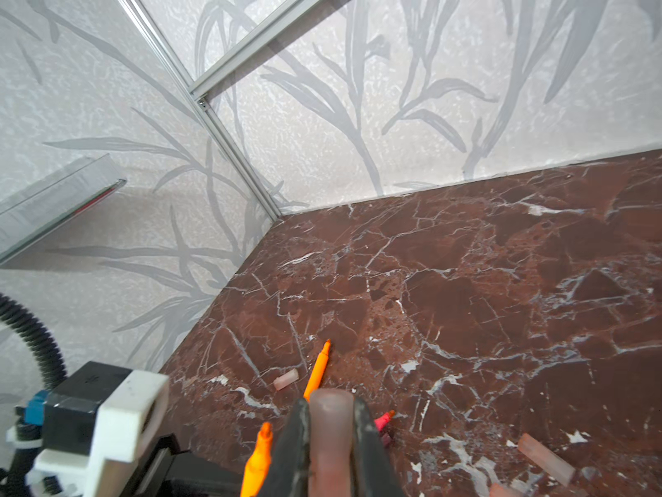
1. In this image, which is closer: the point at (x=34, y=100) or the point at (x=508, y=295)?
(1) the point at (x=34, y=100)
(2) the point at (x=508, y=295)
2
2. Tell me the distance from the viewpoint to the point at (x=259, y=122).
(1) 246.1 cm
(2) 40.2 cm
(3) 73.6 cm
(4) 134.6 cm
3
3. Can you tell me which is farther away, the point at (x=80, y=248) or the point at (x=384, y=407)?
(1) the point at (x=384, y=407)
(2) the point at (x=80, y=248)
2
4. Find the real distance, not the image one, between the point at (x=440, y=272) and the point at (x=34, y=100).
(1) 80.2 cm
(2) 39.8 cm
1
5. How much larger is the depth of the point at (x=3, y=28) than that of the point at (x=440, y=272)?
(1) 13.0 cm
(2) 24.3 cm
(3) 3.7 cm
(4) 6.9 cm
4
